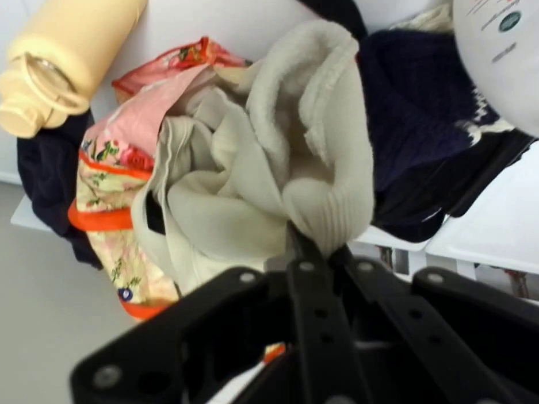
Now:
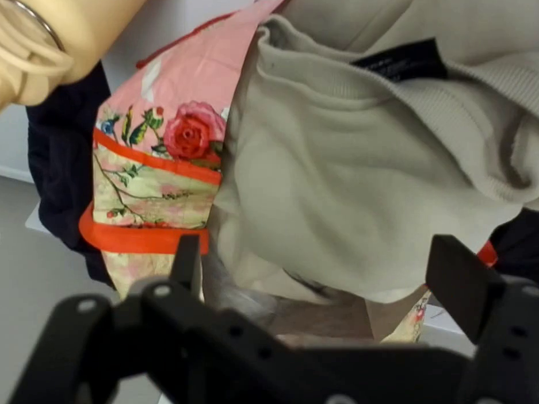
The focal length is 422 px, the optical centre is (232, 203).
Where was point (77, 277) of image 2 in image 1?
[61, 264]
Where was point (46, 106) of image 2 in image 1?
hidden
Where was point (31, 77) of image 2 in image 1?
[56, 111]
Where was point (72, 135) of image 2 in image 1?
[61, 142]
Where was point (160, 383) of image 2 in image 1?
on the gripper
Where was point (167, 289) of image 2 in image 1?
on the gripper
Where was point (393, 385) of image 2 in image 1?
on the gripper
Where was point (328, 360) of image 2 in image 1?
on the gripper
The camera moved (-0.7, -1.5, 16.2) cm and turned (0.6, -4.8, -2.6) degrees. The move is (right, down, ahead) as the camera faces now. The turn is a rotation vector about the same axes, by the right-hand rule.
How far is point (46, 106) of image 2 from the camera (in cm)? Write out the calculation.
Match in image 1: hidden, so can't triangulate
Estimated depth ≈ 54.1 cm
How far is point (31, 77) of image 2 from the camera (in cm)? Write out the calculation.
Match in image 1: (56, 111)
Lens distortion: small
With the camera's turn undone = (56, 111) rotated by (-0.6, 4.8, 2.6) degrees = (101, 111)
Disparity in x = 101 − 31 = 70 px
Pixels from centre = 101 − 232 = -131 px
Depth = (focal length × move right − pixels from centre × move ahead) ÷ disparity = (422 × (-0.7) − (-131) × 16.2) ÷ 70 = (-295.4 − (-2122.2)) ÷ 70 = 1826.8 ÷ 70 = 26.1 cm
